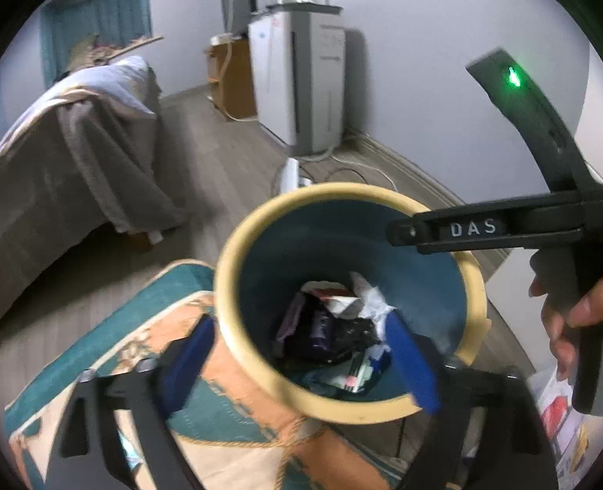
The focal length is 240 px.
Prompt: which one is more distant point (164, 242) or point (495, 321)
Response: Point (164, 242) is the more distant one.

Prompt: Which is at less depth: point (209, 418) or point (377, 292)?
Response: Point (209, 418) is nearer the lens.

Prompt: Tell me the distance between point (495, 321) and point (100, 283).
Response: I'd say 1038 millimetres.

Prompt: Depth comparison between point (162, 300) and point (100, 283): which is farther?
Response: Point (100, 283) is farther.

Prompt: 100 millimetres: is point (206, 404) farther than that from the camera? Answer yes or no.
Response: yes

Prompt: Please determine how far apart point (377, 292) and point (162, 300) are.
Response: Looks like 316 millimetres.

